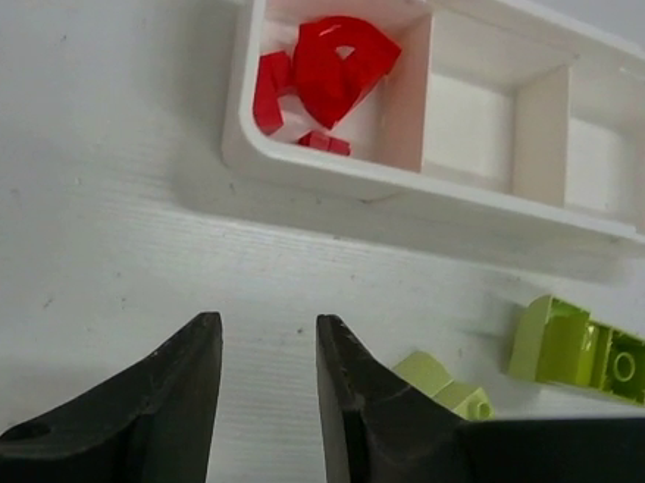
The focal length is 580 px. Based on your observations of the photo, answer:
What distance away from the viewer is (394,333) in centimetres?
28.9

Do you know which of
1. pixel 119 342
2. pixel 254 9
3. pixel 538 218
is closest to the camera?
pixel 254 9

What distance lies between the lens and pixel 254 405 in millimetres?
254

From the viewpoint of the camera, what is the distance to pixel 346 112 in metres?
0.271

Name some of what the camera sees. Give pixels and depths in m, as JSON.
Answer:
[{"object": "tray", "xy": [310, 171], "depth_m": 0.218}]

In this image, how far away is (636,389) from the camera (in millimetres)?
272

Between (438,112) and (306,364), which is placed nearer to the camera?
(306,364)

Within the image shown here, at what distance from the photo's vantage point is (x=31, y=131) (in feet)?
0.742

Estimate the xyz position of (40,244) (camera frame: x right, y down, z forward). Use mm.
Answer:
(-112, 1, 223)

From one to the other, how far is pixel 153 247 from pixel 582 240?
0.704 ft

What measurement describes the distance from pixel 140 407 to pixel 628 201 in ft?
1.194

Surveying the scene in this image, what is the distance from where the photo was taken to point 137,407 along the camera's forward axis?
0.271ft

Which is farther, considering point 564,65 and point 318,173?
point 564,65

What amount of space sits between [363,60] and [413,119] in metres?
0.035

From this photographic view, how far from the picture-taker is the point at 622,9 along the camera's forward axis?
0.389 meters

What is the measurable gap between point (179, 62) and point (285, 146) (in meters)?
0.085

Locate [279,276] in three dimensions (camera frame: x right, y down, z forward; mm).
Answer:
(-20, 16, 266)

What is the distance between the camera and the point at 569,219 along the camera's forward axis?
0.855ft
